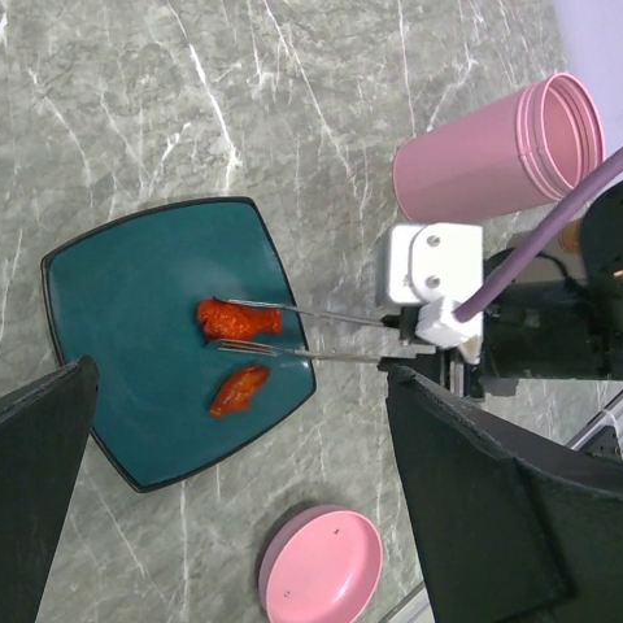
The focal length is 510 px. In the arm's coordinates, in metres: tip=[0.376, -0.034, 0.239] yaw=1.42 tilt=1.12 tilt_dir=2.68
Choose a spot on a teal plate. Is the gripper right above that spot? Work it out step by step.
Teal plate: at (125, 286)
Spot straight below the gripper: (73, 380)
Offset right in the picture ≈ 0.026 m
Offset up in the picture ≈ 0.065 m
Picture right, in the arm's axes = (cos(yaw), sin(yaw)) = (cos(1.42), sin(1.42)) = (0.150, 0.989)
Picture up, in the arm's axes = (-sin(yaw), cos(yaw)) = (-0.989, 0.150)
Move = offset right × picture right + offset up × picture up = 0.026 × (0.150, 0.989) + 0.065 × (-0.989, 0.150) = (-0.060, 0.035) m
Target = tip + move = (0.376, -0.034) + (-0.060, 0.035) = (0.316, 0.001) m
Distance to move = √((-0.060)² + 0.035²) = 0.069 m
Lined up (within 0.02 m)? 0.069 ≥ 0.02, so no
